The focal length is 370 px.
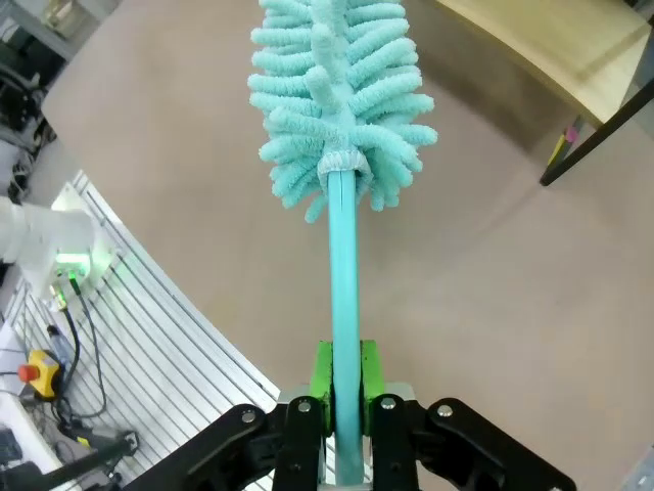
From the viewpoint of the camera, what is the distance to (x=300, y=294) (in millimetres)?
433

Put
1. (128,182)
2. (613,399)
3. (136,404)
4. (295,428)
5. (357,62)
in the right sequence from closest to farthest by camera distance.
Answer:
(295,428), (357,62), (613,399), (128,182), (136,404)

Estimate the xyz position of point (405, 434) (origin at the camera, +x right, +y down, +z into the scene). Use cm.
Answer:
(2.4, 4.7, 8.9)

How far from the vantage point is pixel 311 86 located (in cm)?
11.7

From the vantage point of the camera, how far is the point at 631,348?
0.313 meters

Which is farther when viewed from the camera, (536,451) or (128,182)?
(128,182)

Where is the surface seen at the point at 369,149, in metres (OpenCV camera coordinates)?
(0.019, -0.038, 0.131)

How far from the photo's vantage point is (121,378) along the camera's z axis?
1.271 meters

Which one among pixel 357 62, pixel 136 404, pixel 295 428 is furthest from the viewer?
pixel 136 404

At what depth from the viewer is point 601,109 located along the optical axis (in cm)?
22.3

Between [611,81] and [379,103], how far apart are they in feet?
0.829

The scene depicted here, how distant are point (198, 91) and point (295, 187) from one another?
45.4 cm

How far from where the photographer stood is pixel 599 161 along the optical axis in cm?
34.3

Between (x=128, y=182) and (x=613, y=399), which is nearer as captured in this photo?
(x=613, y=399)

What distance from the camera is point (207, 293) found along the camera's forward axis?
0.467 meters

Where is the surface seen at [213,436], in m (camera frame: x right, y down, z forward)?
(-0.027, 0.047, 0.087)

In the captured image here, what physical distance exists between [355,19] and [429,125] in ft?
1.020

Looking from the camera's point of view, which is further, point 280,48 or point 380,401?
point 280,48

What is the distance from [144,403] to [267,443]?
139.7 centimetres

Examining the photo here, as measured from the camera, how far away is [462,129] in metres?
0.395

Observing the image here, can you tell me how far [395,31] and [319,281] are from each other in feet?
1.076

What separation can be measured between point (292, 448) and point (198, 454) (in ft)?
0.078

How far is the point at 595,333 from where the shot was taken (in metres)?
0.331
